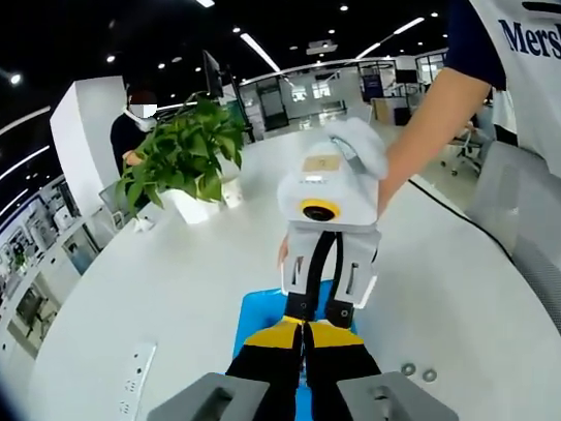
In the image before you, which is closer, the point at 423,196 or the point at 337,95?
the point at 423,196

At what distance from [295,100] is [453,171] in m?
4.232

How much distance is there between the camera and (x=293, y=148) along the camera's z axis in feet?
3.629

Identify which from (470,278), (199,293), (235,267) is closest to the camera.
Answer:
(470,278)

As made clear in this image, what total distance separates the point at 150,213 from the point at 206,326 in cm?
77.9

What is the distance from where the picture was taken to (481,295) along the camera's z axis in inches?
6.84

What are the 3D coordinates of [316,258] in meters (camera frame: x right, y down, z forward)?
(0.032, 0.042, 0.188)

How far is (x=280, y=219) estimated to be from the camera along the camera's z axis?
491mm

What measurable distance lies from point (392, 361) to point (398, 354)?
0.011 meters

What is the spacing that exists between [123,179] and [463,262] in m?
0.741

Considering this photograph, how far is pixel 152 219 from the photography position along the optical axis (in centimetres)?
78.0

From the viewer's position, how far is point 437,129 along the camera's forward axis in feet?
0.641

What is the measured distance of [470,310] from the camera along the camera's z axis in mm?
167

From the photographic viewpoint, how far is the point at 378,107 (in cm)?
427.5

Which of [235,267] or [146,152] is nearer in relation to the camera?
[235,267]

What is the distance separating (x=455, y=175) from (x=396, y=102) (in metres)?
2.938

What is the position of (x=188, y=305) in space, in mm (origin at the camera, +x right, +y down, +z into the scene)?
(-160, 157, 322)

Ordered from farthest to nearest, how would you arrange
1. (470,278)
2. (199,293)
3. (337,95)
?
(337,95) → (199,293) → (470,278)

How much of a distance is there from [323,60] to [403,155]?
579.7 cm

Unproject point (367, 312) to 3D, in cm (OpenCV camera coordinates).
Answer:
(10.4, 12.5, 23.0)

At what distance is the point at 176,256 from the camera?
0.476 m

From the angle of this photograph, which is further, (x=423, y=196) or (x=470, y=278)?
(x=423, y=196)

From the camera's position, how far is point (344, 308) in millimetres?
156
